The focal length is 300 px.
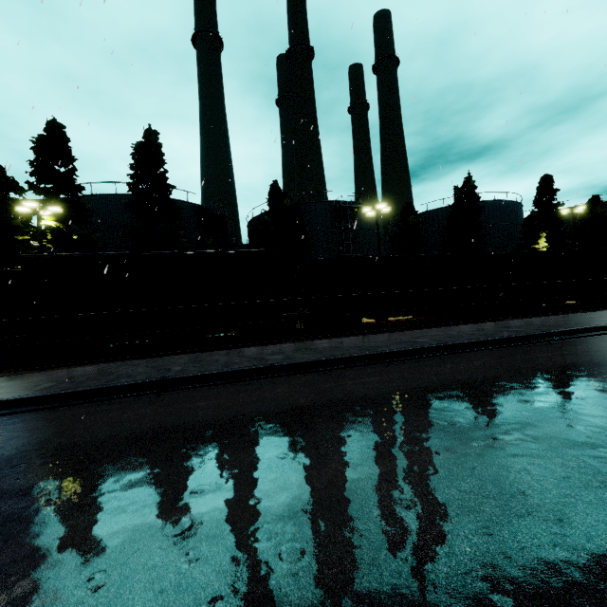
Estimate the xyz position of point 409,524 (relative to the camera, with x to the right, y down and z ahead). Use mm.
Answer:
(894, 1865, 2566)

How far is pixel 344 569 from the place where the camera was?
7.13 feet

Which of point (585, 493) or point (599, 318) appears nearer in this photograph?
point (585, 493)

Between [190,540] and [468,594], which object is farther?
[190,540]

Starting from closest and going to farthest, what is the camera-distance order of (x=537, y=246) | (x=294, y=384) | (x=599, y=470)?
(x=599, y=470)
(x=294, y=384)
(x=537, y=246)

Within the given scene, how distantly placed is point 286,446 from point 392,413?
1979mm

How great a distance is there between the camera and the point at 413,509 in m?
2.74

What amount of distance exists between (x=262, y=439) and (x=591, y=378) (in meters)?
6.73

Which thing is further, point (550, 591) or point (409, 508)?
point (409, 508)

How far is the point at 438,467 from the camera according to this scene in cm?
340

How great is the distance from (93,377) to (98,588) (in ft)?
29.7

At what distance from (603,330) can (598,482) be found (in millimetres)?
13003

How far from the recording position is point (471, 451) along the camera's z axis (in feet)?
12.0

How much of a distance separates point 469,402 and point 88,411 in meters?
7.83

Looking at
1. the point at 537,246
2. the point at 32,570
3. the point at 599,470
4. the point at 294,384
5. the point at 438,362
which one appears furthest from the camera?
the point at 537,246

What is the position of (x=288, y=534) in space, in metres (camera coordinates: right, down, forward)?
(-0.12, 1.94, 2.55)

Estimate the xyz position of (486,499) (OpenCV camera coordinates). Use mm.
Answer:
(1685, 1807, 2801)

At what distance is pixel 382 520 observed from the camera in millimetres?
2635

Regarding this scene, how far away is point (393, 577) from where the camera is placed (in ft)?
6.83

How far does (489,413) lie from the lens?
4789 mm

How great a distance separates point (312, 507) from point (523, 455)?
99.7 inches

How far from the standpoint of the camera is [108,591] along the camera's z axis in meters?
2.14

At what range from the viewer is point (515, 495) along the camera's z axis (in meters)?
2.82
